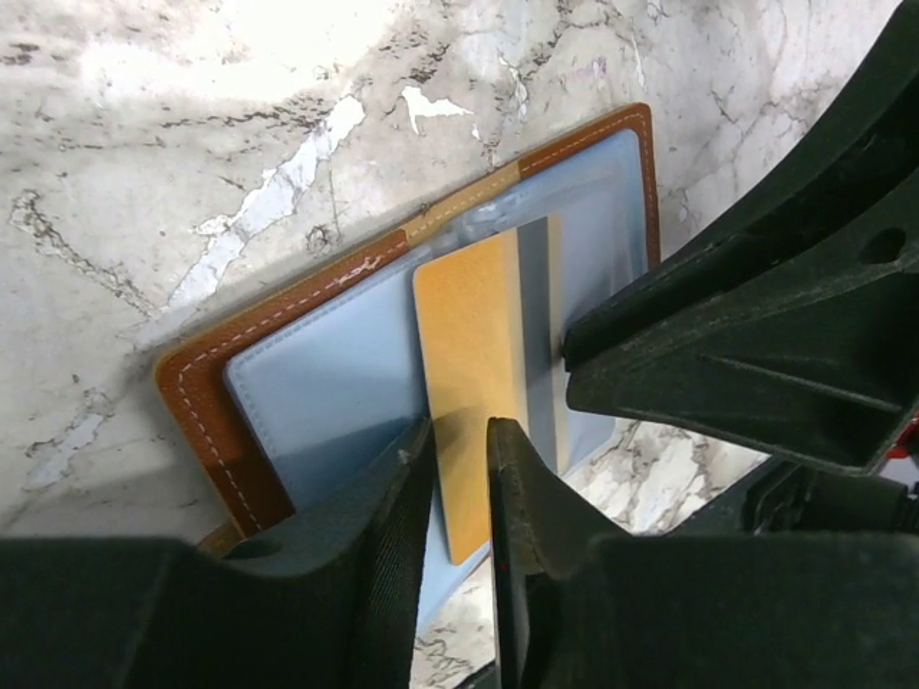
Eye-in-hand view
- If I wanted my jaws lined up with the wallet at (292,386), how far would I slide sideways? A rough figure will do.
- Left: 3cm
